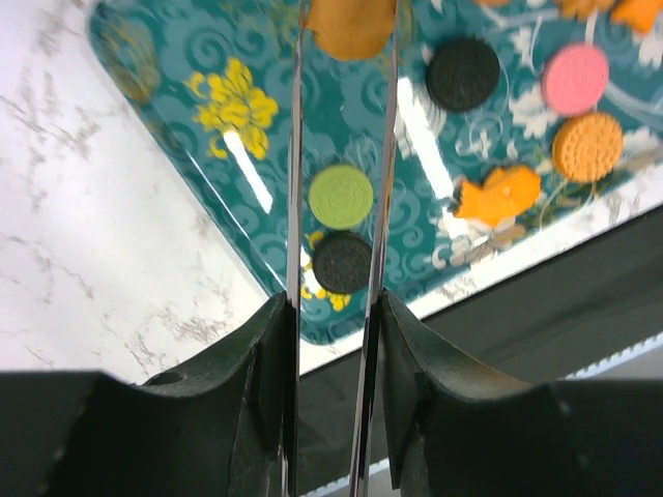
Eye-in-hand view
### closer to camera: the spot at pixel (260, 441) or the spot at pixel (305, 293)?
The nearer one is the spot at pixel (260, 441).

### From the spot at pixel (112, 239), how far is the spot at pixel (260, 441)?
Just about 25.7cm.

### Would you say the spot at pixel (38, 356) lies more than 40cm from where the camera is? Answer yes or no.
No.

### Is it more than 20cm from the camera to the spot at pixel (112, 239)? Answer yes or no.
Yes.

### Tell me how far into the scene the spot at pixel (532, 71) sits, measured from the camera.
Somewhere near 26.8cm.

